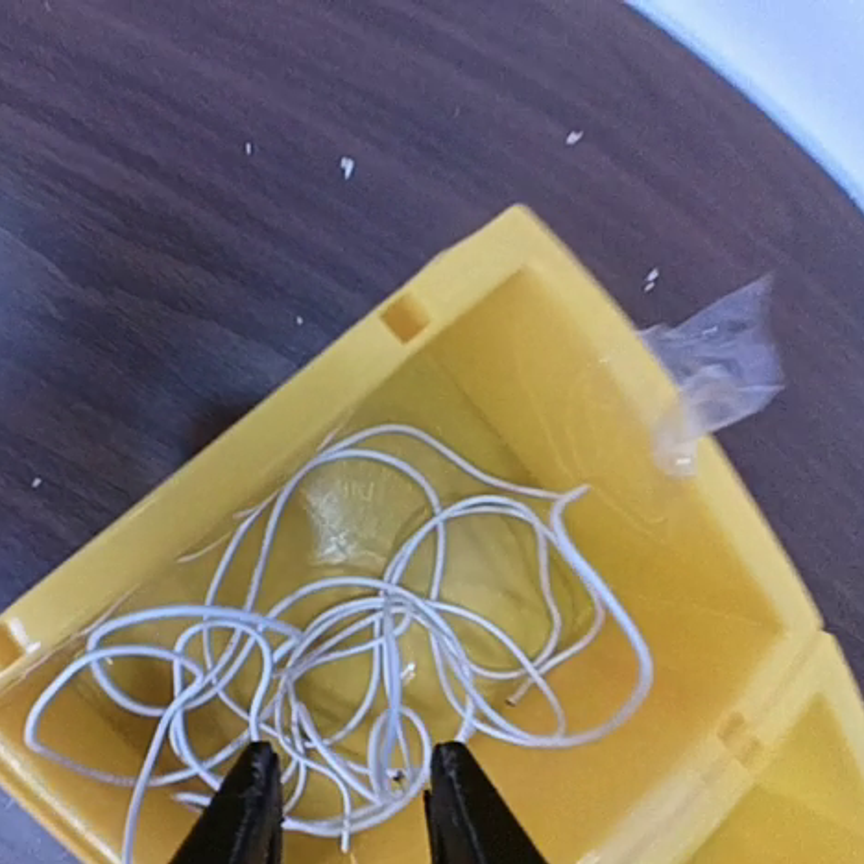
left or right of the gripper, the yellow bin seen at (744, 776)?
right
